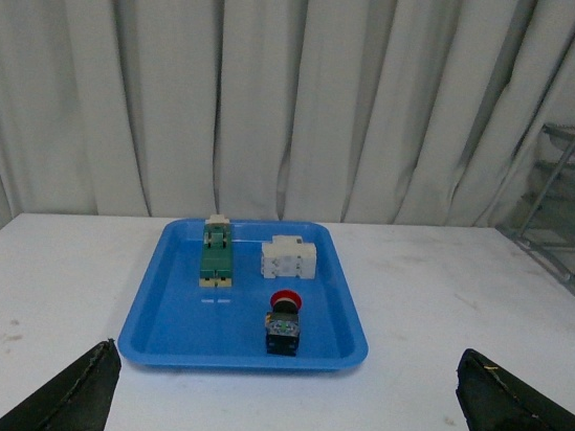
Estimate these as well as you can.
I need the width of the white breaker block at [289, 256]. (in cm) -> about 7.3 cm
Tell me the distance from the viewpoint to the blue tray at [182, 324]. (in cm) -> about 50.5 cm
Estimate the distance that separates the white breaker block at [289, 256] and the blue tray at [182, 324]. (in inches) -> about 6.9 in
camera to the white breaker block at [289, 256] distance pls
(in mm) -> about 577 mm
